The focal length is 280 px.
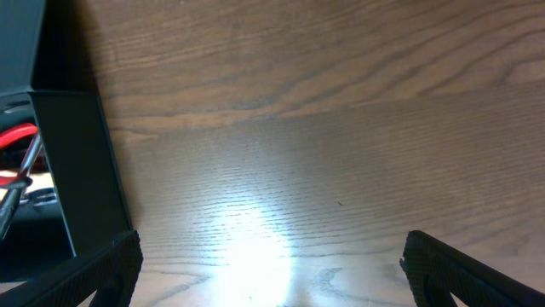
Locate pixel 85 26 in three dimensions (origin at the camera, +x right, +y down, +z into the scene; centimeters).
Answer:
(-20.4, -13.9, 30.3)

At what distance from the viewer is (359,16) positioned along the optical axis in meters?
0.266

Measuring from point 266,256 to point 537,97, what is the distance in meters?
0.317

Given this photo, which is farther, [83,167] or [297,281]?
[297,281]

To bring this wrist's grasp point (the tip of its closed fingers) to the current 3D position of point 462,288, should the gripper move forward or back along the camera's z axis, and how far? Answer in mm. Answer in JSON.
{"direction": "back", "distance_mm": 27}

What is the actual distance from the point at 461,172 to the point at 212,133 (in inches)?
10.39

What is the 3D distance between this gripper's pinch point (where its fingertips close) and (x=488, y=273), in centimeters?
6.0

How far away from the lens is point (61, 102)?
0.268 meters

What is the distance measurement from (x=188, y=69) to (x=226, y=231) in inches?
7.43

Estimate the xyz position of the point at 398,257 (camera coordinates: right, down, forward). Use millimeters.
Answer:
(142, 116, 305)

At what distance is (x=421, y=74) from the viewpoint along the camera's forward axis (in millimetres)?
268

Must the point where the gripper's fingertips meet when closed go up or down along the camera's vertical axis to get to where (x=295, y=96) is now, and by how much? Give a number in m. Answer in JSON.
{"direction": "up", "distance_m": 0.093}

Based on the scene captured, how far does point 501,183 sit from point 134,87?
402mm

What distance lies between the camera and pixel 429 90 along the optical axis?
270 mm

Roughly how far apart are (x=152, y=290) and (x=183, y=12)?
1.110 feet

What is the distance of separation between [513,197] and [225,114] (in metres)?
0.310

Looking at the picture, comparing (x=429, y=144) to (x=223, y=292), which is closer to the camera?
(x=429, y=144)

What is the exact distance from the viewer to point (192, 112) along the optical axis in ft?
1.002

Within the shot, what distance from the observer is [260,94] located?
0.958ft

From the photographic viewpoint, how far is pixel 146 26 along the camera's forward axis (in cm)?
29.4

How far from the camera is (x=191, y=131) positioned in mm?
310

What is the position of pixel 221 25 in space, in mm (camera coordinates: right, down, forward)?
(-50, -131, 284)

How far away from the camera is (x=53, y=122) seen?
25.5cm

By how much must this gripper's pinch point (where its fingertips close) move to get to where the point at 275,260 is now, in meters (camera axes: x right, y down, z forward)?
(0.007, 0.093, 0.231)
